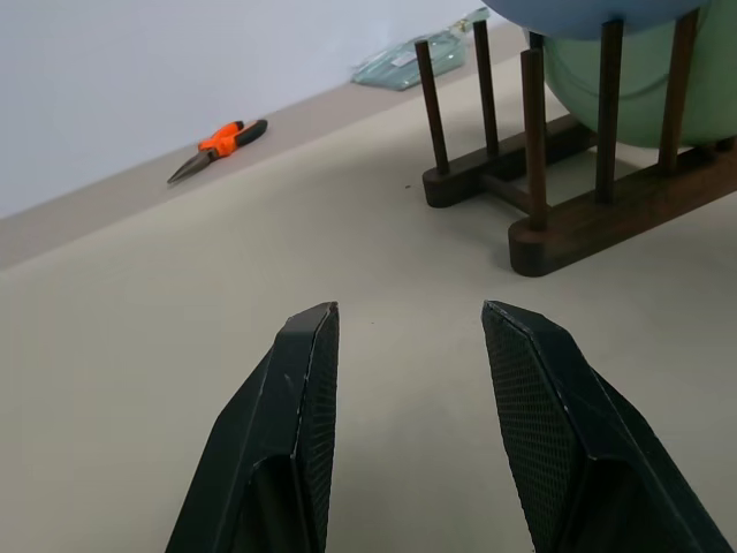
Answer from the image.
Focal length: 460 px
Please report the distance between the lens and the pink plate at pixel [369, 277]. I can't spot any pink plate.
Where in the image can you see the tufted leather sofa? I don't see the tufted leather sofa anywhere in the frame.
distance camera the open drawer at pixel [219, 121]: I can't spot any open drawer.
How far off is the point at [697, 153] from whoever took this picture? I'd say 22.8 centimeters.
Point to the green plate, then give the depth in centimeters. [641, 92], 22.1 centimeters
